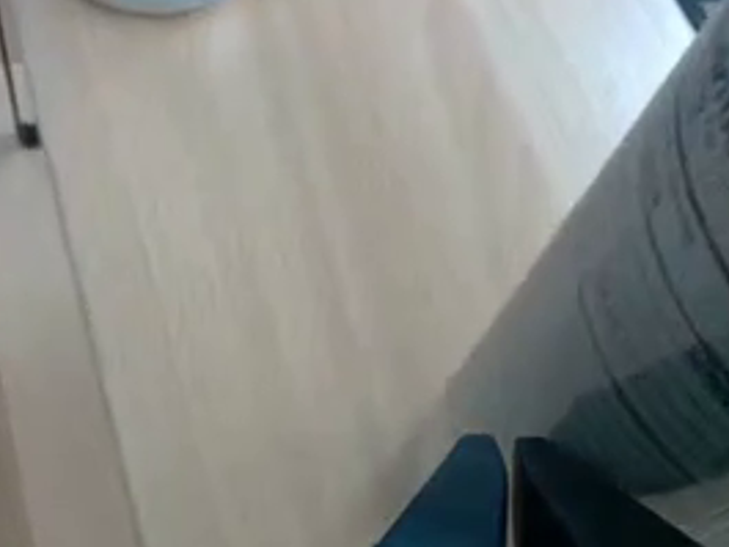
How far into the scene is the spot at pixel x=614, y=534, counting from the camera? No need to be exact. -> It's 3 in away.
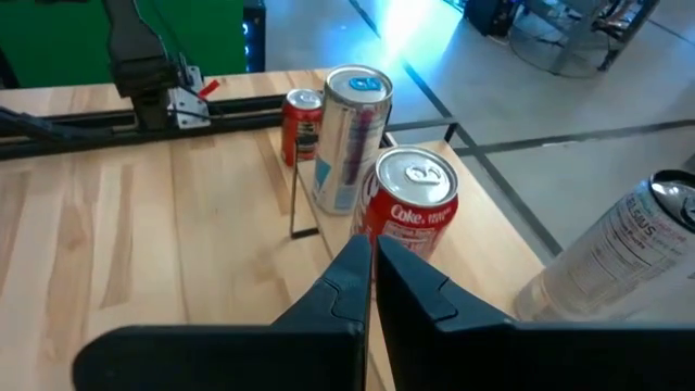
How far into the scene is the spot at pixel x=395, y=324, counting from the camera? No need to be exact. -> It's 3 in away.
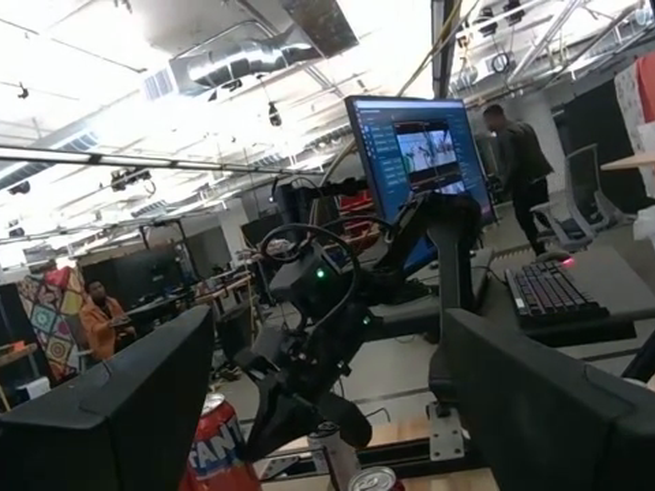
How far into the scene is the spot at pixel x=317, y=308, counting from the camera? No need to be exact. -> It's 19 in away.
